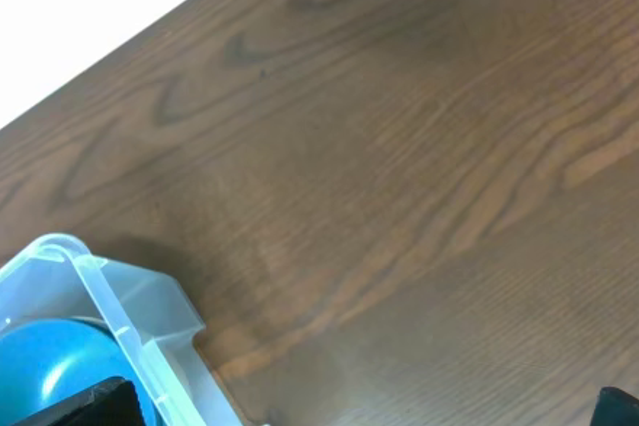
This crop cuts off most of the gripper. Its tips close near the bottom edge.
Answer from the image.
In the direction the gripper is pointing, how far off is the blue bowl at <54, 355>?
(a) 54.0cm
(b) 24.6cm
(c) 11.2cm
(b)
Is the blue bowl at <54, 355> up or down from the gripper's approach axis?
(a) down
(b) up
(a)
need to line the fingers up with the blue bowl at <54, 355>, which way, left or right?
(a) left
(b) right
(a)
